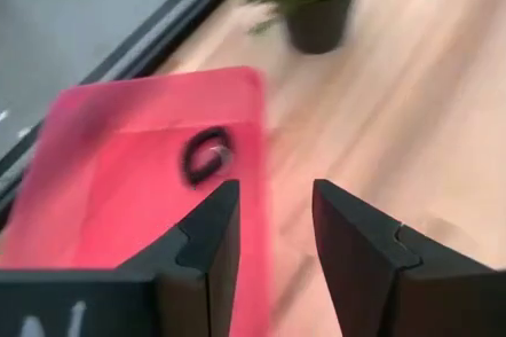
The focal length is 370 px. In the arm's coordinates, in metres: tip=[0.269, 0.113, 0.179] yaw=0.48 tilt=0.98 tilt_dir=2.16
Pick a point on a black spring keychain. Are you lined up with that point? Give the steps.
Black spring keychain: pixel (205, 157)
Spot straight below the gripper: (303, 314)
Error right in the image ≈ -0.077 m
Error up in the image ≈ 0.132 m
Image right, in the arm's axes = (cos(yaw), sin(yaw)) = (cos(0.48), sin(0.48)) = (0.887, 0.462)
Image up, in the arm's axes = (-sin(yaw), cos(yaw)) = (-0.462, 0.887)
Move = error right * image right + error up * image up = -0.077 * (0.887, 0.462) + 0.132 * (-0.462, 0.887) = (-0.129, 0.082) m
New position = tip + move = (0.269, 0.113) + (-0.129, 0.082) = (0.140, 0.195) m
Length of the move = sqrt((-0.129)^2 + 0.082^2) = 0.153 m
Lined up (within 0.02 m)? 0.153 >= 0.02, so no
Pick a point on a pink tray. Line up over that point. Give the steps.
Pink tray: pixel (139, 172)
Spot straight below the gripper: (303, 314)
Error right in the image ≈ -0.141 m
Error up in the image ≈ 0.124 m
Image right, in the arm's axes = (cos(yaw), sin(yaw)) = (cos(0.48), sin(0.48)) = (0.887, 0.462)
Image up, in the arm's axes = (-sin(yaw), cos(yaw)) = (-0.462, 0.887)
Move = error right * image right + error up * image up = -0.141 * (0.887, 0.462) + 0.124 * (-0.462, 0.887) = (-0.182, 0.045) m
New position = tip + move = (0.269, 0.113) + (-0.182, 0.045) = (0.087, 0.158) m
Length of the move = sqrt((-0.182)^2 + 0.045^2) = 0.187 m
Lined up before the move (within 0.02 m)? 0.187 >= 0.02, so no
